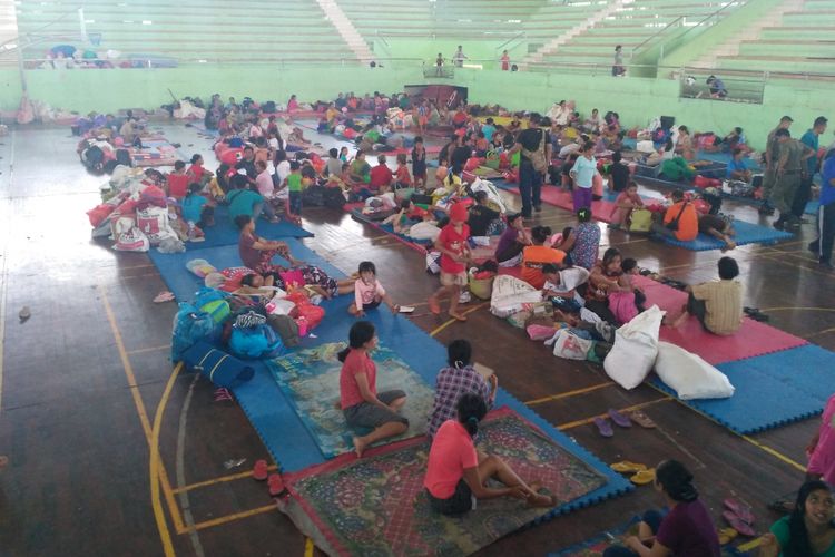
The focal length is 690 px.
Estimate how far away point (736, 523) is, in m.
4.867
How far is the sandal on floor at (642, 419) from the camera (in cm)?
621.5
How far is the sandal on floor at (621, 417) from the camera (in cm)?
619.5
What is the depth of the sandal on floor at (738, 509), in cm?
503.1
